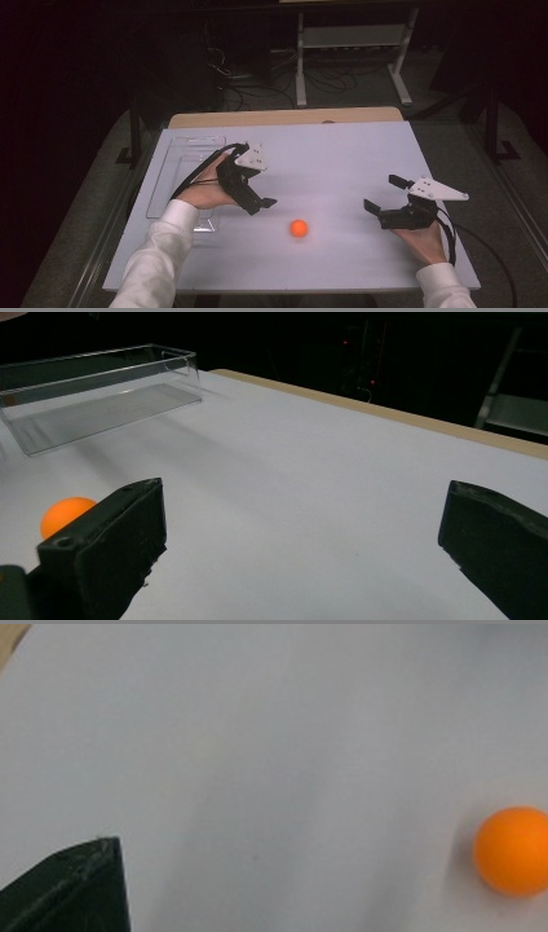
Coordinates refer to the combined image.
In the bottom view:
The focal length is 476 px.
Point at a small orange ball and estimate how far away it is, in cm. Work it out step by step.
Position in the image: (520, 849)
Endpoints: (521, 808), (521, 895)
Size in the image = 895 - 808 = 87 px
True size ≈ 3.8 cm
Distance from the camera = focal length * true size / size in the image = 476 * 3.8 / 87 = 20.8 cm
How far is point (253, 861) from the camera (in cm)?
26.1
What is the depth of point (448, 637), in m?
0.297
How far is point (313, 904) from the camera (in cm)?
24.5
